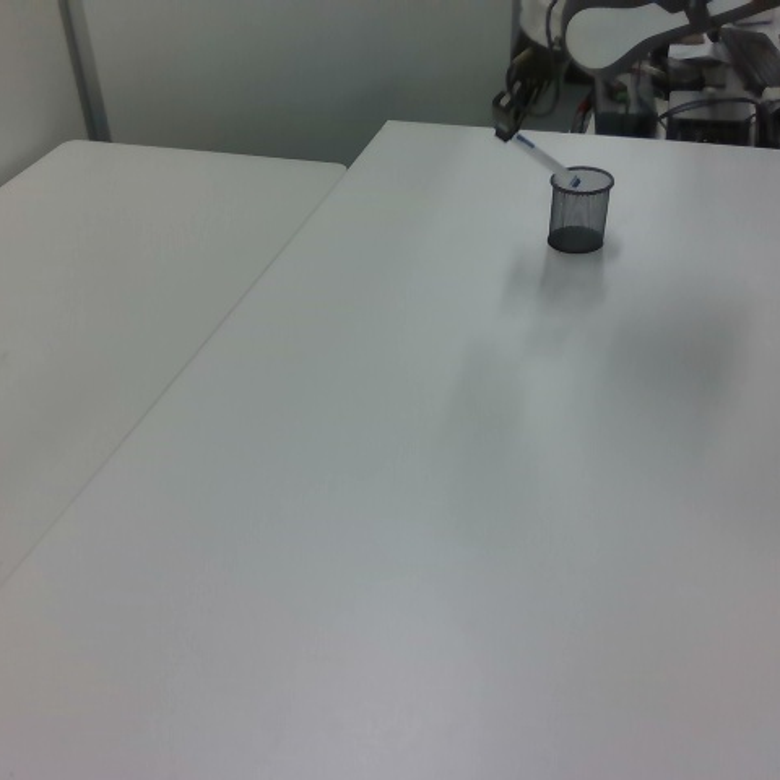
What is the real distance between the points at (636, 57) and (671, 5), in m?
0.069
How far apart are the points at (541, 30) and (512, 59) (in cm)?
7.5
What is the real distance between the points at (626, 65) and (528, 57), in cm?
19.3
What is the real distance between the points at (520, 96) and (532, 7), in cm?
12.5
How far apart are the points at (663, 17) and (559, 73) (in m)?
0.253
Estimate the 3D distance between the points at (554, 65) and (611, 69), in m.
0.173
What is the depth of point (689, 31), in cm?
101.0
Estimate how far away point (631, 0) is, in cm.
102.5
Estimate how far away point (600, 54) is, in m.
1.066
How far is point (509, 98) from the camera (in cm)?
127.9
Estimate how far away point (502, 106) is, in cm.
128.0
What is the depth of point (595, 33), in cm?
105.4
